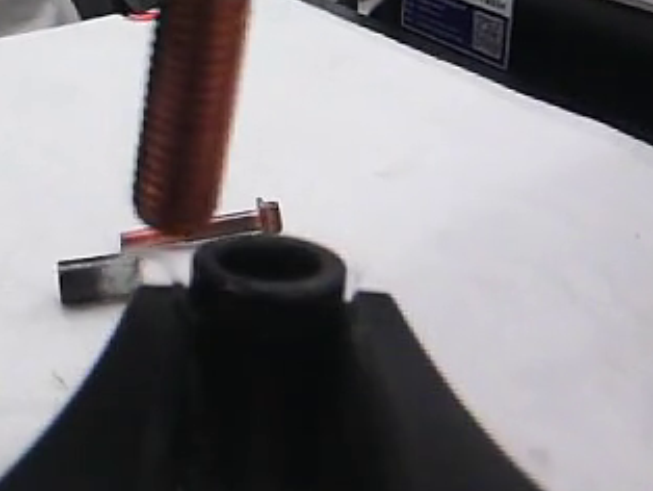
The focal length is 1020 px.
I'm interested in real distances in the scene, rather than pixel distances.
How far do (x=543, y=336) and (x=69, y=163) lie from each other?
0.868ft

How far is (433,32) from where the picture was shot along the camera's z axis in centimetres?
78.7

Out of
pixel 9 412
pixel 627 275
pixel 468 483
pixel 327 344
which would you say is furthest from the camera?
pixel 627 275

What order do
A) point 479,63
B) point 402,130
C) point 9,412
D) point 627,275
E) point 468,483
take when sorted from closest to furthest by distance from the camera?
point 468,483 < point 9,412 < point 627,275 < point 402,130 < point 479,63

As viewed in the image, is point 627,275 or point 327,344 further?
point 627,275

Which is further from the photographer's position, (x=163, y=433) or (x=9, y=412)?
(x=9, y=412)

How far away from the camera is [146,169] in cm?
12.5

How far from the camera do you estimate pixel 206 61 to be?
0.376 ft

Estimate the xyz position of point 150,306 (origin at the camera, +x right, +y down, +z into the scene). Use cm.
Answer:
(-1.9, 0.7, 11.1)

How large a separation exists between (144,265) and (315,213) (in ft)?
0.30

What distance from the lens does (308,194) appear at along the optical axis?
1.680ft

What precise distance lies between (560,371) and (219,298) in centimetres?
30.5

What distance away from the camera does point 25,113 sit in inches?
23.30

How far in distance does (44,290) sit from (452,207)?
0.20m

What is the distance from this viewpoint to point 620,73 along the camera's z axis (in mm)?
645

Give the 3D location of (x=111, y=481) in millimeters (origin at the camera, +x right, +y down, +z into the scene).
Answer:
(-16, 18, 80)

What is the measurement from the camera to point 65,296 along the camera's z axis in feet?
1.37

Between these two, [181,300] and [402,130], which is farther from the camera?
[402,130]

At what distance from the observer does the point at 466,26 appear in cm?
75.3

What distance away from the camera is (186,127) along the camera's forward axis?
0.12 m

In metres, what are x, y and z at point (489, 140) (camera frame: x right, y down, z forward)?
(0.092, -0.059, 0.576)

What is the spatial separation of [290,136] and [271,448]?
473 mm
